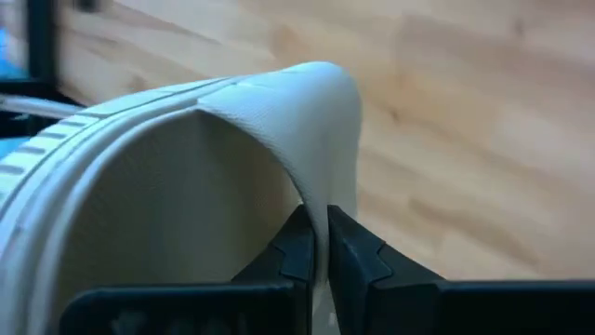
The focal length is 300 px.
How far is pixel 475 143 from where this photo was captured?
0.285 m

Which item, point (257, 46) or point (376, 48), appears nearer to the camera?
point (376, 48)

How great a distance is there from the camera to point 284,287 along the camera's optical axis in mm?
35

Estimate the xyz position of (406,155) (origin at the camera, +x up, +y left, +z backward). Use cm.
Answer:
(1.1, -11.5, -31.5)

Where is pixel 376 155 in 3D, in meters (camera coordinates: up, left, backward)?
(0.012, -0.087, -0.329)

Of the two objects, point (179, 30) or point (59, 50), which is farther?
point (59, 50)

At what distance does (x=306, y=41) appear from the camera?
1.090 feet

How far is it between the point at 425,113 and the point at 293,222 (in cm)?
25.4

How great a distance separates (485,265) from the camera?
1.001 feet

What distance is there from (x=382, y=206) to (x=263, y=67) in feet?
0.699

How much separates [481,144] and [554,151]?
0.182 feet

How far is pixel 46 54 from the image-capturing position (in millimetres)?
549

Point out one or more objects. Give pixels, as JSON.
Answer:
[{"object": "wide ribbed strap", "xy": [320, 140]}]

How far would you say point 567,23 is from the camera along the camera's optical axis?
237 millimetres

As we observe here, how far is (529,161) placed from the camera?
0.269 metres

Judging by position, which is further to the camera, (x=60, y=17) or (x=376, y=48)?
(x=60, y=17)

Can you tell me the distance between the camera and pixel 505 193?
11.17 inches

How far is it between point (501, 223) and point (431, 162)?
87 mm
